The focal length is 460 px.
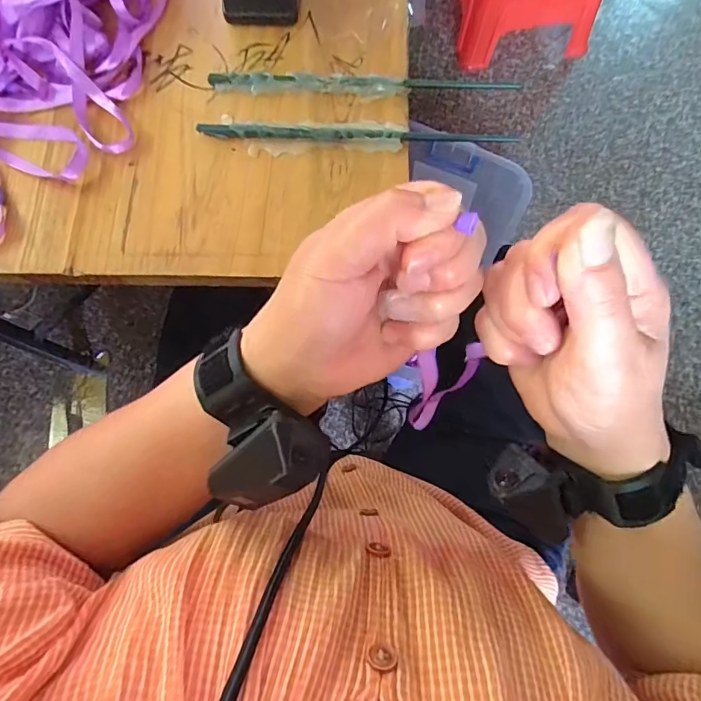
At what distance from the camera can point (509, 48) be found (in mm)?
1299

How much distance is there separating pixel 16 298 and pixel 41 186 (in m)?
0.929

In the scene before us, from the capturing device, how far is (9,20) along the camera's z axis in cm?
34.6

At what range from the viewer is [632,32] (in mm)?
1337

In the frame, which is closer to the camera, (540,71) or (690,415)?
(690,415)

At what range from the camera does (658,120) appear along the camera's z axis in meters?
1.245

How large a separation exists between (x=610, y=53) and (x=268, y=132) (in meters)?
1.419

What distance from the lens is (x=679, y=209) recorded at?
1160 mm

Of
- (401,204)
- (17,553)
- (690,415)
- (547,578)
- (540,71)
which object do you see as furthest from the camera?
(540,71)

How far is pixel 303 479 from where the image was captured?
21.3 centimetres

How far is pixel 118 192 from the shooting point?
34.2 cm

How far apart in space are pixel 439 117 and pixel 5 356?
1245 mm

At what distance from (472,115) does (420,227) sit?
4.079ft

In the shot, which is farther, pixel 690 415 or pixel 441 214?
pixel 690 415

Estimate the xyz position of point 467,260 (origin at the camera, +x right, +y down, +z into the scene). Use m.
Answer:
(0.052, -0.040, 0.207)

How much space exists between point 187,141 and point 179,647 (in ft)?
1.074

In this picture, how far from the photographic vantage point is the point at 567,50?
1.294 meters

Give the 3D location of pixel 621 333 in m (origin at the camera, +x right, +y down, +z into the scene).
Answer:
(0.106, -0.006, 0.182)

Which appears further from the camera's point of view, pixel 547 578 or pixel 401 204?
pixel 547 578

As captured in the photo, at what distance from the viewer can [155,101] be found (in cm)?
36.4

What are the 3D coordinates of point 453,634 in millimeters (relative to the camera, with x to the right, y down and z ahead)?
(45, 125, 204)

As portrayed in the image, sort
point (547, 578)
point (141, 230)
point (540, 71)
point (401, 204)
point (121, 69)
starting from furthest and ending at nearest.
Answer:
point (540, 71), point (547, 578), point (121, 69), point (141, 230), point (401, 204)

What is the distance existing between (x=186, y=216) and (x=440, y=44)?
4.288 ft
